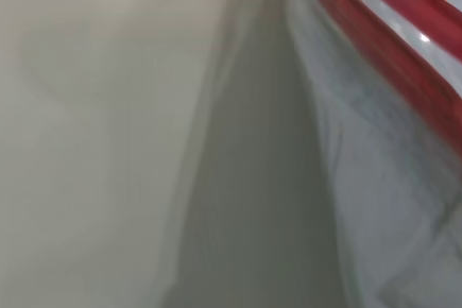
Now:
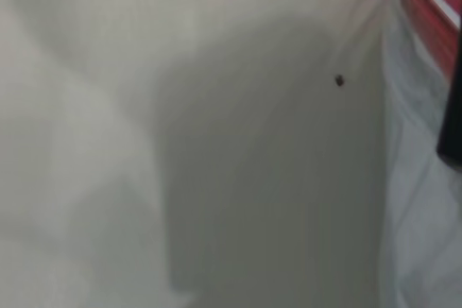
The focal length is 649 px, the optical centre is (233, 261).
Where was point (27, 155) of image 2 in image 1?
[178, 180]
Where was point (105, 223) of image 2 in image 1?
[233, 250]
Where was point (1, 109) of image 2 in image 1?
[164, 139]
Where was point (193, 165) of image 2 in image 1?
[313, 217]
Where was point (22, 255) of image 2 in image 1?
[161, 262]
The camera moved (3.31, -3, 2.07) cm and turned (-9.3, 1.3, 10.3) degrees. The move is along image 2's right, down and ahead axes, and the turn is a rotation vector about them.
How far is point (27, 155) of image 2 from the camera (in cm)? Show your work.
Same point in image 1: (178, 180)
Lens distortion: small
Without the rotation = (178, 180) rotated by (9.3, -1.3, -10.3) degrees = (137, 83)
Parallax in x = 137 − 27 = 110 px
Pixels from centre = 137 − 233 = -96 px
Depth = (focal length × move right − pixels from centre × move ahead) / parallax = (649 × 3.31 − (-96) × 2.07) / 110 = (2148.19 − (-198.72)) / 110 = 2346.91 / 110 = 21.3 cm
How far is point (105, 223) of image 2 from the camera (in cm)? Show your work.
Same point in image 1: (233, 250)
Lens distortion: small
Without the rotation = (233, 250) rotated by (9.3, -1.3, -10.3) degrees = (207, 145)
Parallax in x = 207 − 105 = 102 px
Pixels from centre = 207 − 233 = -26 px
Depth = (focal length × move right − pixels from centre × move ahead) / parallax = (649 × 3.31 − (-26) × 2.07) / 102 = (2148.19 − (-53.82)) / 102 = 2202.01 / 102 = 21.6 cm
